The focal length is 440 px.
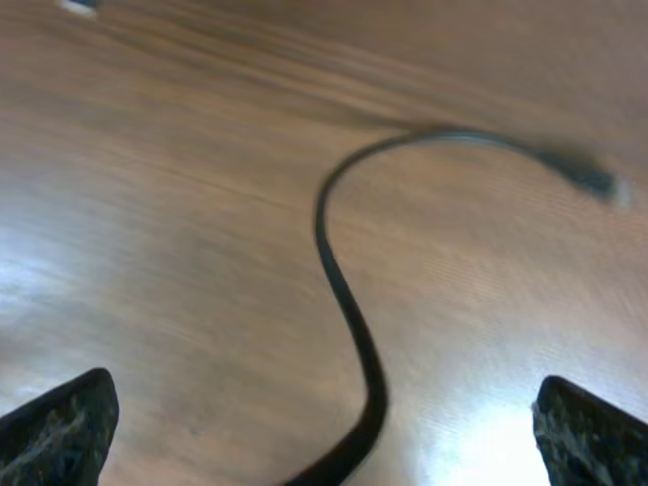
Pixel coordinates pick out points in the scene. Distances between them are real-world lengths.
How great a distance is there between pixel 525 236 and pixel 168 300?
230 millimetres

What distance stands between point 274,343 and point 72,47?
239mm

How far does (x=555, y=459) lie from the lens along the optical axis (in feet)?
0.29

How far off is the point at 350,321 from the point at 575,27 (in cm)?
21.6

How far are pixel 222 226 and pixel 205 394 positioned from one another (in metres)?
0.11

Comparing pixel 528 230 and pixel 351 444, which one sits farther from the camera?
pixel 351 444

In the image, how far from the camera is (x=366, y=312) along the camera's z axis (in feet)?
0.90

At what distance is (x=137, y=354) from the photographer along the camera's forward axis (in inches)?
11.82

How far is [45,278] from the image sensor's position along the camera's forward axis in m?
0.31

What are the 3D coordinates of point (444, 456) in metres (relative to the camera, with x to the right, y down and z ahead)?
(0.076, 0.134, 0.273)

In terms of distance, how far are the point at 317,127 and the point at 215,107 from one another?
68 mm

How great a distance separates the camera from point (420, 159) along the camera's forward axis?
0.26 meters

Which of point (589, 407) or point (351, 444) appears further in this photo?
point (351, 444)

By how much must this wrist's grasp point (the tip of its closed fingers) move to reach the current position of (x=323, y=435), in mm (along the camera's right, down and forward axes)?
(-1, 90, 189)

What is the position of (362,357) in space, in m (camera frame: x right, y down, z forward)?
(0.024, 0.072, 0.277)

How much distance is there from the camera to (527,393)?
26.2 cm

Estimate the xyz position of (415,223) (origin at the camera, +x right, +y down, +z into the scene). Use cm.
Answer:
(5.5, -1.2, 26.5)

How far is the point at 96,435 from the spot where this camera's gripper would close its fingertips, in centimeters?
4.7

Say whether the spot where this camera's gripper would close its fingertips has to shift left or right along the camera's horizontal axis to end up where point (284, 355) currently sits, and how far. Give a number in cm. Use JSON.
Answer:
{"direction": "left", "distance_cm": 2.7}

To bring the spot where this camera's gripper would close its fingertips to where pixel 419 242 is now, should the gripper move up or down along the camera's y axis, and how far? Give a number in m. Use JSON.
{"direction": "up", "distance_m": 0.035}

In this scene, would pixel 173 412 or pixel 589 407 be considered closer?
pixel 589 407

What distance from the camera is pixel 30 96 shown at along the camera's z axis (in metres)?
0.30

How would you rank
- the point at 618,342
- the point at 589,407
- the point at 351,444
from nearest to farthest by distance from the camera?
the point at 589,407
the point at 618,342
the point at 351,444

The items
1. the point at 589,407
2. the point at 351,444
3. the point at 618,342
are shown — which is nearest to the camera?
the point at 589,407

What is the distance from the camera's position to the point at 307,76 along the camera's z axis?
0.884 ft

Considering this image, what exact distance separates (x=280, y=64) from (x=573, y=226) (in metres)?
0.20

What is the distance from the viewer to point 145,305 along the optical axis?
297mm
